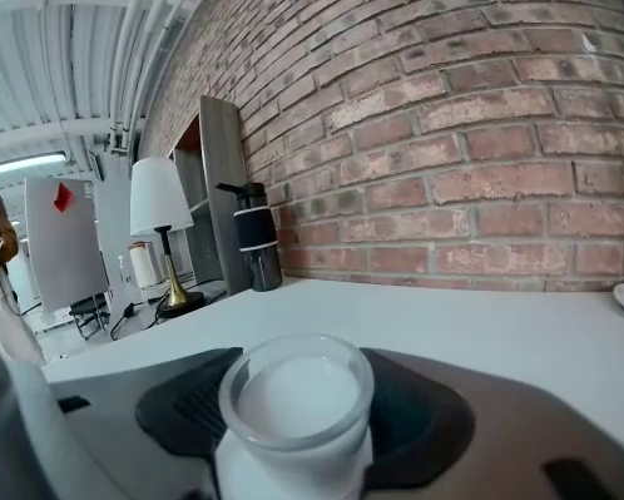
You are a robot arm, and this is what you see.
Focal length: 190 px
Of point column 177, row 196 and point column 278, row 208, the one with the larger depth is point column 278, row 208.
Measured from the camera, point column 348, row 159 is 35 cm away.
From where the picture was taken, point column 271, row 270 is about 41 cm away.
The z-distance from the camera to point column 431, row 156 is 26 cm.
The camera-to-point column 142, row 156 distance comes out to 191 cm.
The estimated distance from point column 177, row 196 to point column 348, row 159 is 38 cm.
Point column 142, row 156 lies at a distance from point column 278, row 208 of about 293 cm.
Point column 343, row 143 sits 35 cm from the camera.
